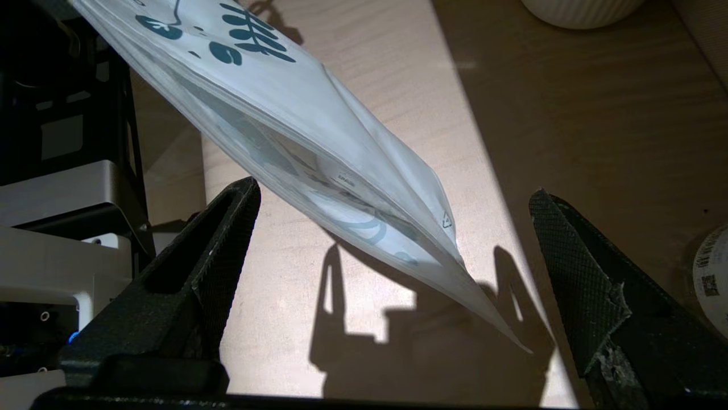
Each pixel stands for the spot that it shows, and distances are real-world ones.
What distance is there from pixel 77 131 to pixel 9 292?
23.6cm

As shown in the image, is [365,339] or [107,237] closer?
[365,339]

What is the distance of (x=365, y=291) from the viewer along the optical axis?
8.83 inches

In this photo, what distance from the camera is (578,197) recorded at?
0.22m

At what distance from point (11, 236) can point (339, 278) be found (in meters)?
0.25

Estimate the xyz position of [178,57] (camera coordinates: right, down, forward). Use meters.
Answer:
(-0.052, -0.041, 0.100)

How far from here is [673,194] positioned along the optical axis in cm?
21.3

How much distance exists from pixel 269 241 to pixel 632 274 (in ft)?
0.68

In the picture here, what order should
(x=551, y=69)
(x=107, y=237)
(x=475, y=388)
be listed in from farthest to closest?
(x=107, y=237)
(x=551, y=69)
(x=475, y=388)

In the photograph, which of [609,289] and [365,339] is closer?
[609,289]

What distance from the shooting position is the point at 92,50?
45.5cm

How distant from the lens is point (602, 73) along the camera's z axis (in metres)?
0.24

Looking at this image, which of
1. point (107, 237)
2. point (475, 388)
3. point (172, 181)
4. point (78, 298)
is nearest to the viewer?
point (475, 388)

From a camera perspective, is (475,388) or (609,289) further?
(475,388)

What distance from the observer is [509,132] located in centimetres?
23.9

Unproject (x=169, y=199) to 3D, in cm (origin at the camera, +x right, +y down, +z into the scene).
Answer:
(-65.9, -2.2, 122.0)

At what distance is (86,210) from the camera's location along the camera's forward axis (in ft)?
1.28

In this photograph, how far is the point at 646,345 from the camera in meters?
0.07

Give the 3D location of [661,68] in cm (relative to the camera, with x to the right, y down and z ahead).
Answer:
(19.2, -8.9, 23.6)

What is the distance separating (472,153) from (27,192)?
0.47 m

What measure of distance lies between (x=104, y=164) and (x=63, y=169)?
0.178ft

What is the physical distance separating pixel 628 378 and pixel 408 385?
15.5 centimetres

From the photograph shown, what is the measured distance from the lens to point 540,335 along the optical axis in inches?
7.97
